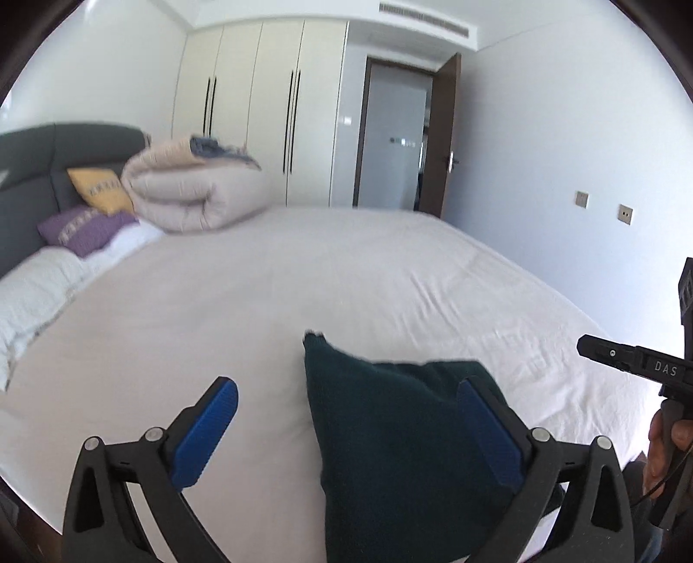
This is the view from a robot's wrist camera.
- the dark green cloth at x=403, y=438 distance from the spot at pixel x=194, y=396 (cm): 26.0
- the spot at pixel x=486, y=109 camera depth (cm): 165.4
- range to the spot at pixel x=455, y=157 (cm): 228.3
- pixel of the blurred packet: Can't see any blurred packet.
